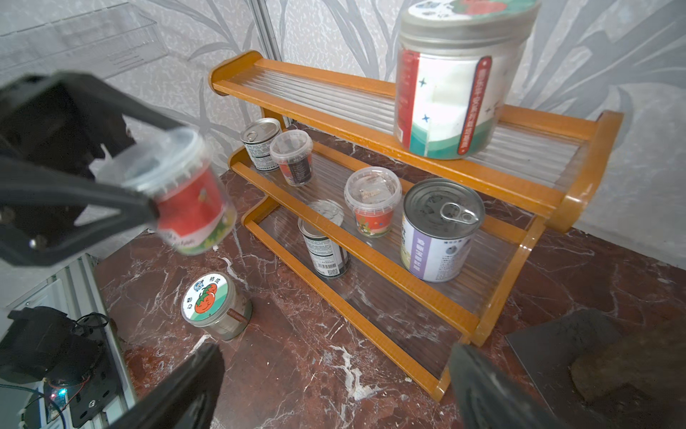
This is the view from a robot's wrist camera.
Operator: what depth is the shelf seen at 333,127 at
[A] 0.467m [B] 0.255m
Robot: [B] 0.255m
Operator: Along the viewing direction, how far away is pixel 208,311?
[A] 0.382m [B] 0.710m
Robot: [A] 0.382m
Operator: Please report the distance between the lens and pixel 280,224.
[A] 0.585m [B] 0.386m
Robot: [A] 0.585m
